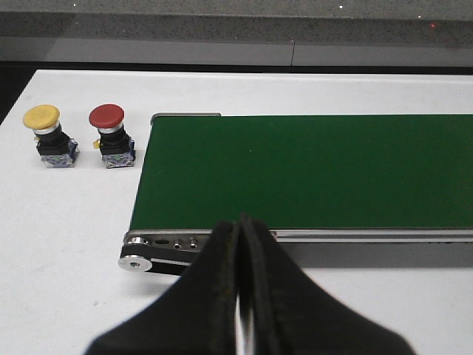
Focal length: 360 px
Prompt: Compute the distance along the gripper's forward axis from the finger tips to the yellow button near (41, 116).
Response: 30.3 centimeters

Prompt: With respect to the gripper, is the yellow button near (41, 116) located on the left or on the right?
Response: left

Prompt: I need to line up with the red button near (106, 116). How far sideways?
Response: left: 14.1 centimeters

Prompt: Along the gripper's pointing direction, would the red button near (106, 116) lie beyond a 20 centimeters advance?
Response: yes

